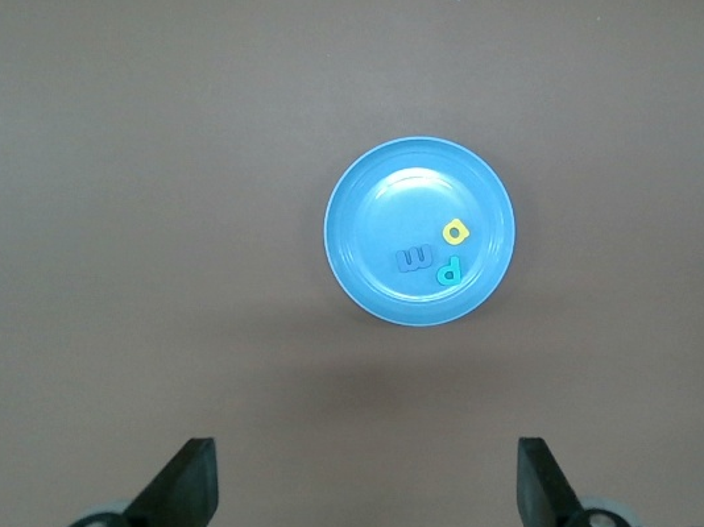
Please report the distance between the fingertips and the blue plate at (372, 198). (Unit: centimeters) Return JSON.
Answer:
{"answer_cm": 39.7}
